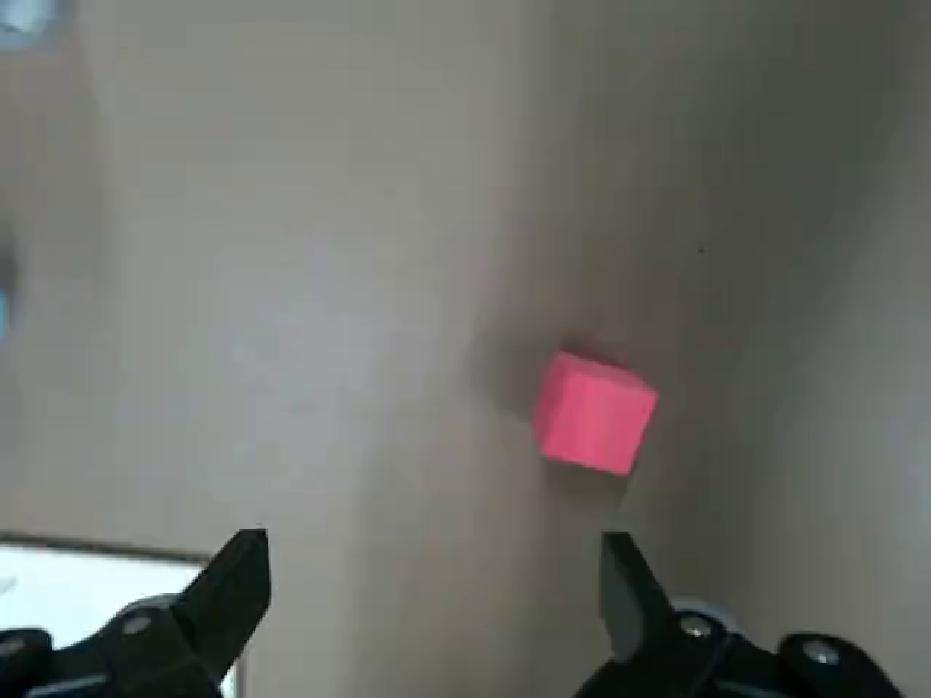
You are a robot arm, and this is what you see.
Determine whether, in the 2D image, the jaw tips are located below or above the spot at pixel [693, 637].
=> above
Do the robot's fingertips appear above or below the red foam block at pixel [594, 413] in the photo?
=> below
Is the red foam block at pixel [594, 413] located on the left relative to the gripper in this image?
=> no
